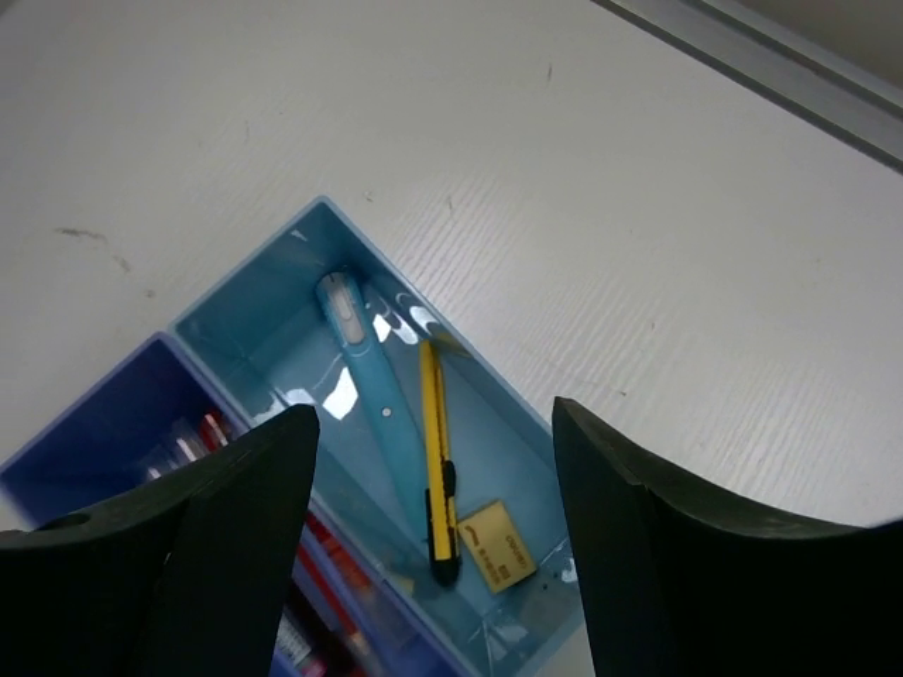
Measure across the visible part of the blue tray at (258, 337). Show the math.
Physical size ~ 16.6 cm
Edge pixels: (250, 257), (570, 632)
Size in pixels = sqrt((570 - 250)**2 + (632 - 257)**2) = 493 px
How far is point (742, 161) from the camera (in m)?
0.285
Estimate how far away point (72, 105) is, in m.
0.291
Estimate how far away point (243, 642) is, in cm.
9.8
